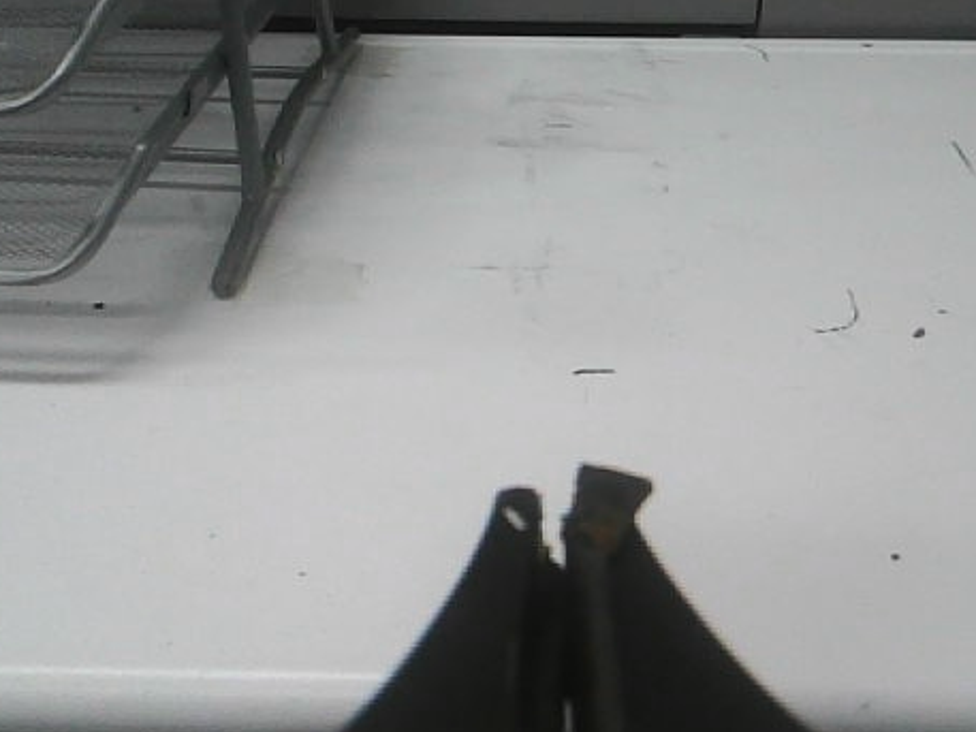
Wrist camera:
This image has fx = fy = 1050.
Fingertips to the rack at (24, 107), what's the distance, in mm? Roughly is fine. 294 millimetres.
